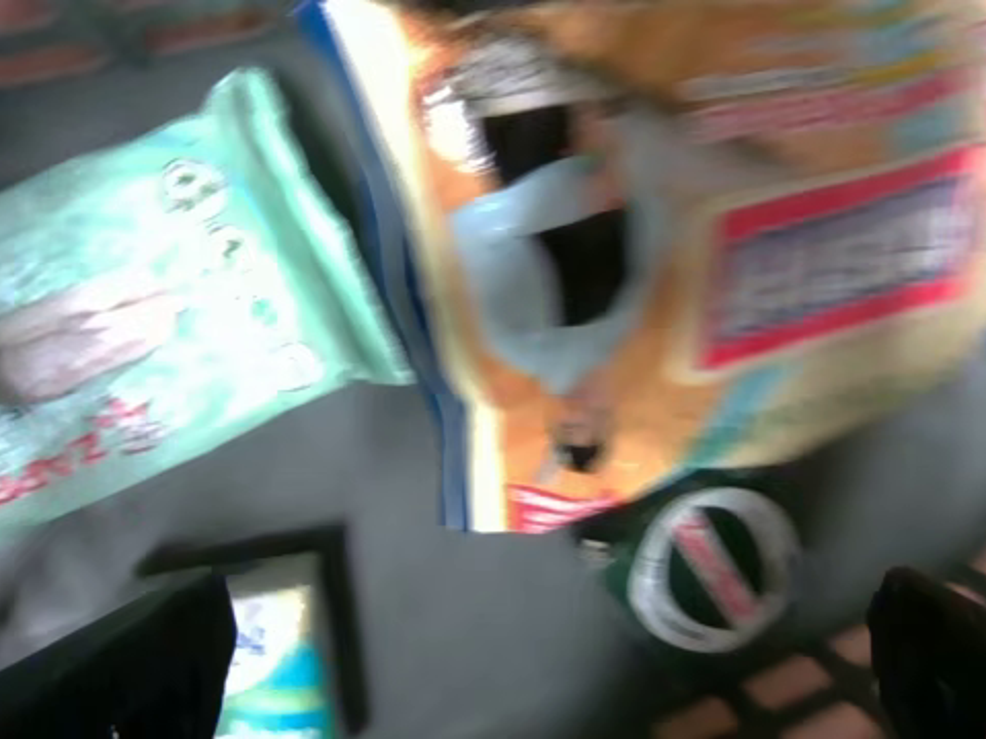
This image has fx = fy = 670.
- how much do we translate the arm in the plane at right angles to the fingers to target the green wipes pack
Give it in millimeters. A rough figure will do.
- Left by 93 mm, then up by 19 mm
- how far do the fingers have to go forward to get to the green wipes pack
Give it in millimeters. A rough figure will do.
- 70 mm
